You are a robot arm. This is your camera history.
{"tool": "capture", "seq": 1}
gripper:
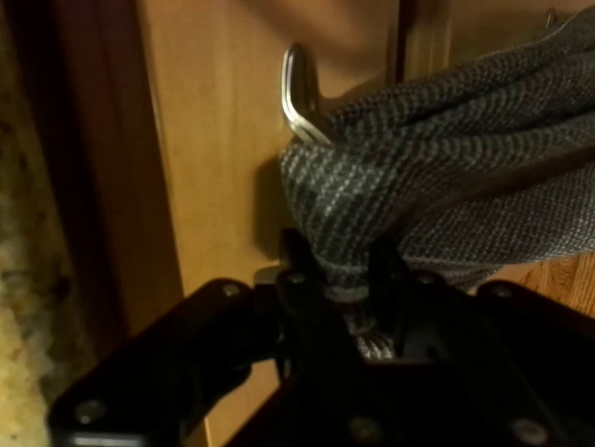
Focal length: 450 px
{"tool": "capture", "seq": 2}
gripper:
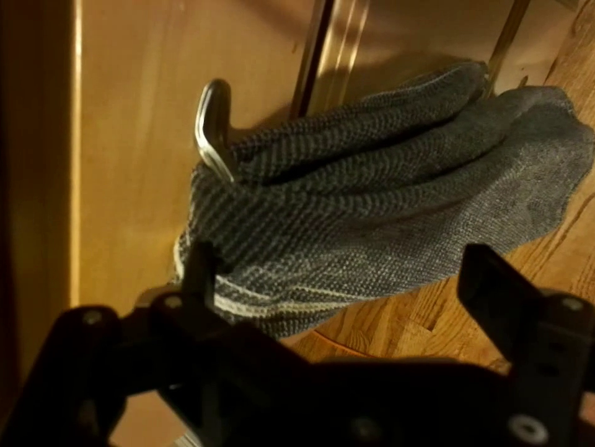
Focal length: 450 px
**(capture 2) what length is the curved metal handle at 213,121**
3.5 cm.

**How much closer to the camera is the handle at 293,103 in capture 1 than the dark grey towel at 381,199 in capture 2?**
4.6 cm.

